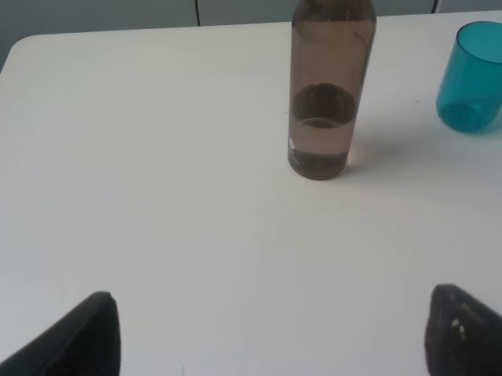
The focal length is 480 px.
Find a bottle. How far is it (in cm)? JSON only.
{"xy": [333, 30], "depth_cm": 34.6}
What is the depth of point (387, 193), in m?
0.466
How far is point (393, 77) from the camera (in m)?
0.579
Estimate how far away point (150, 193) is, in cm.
46.4
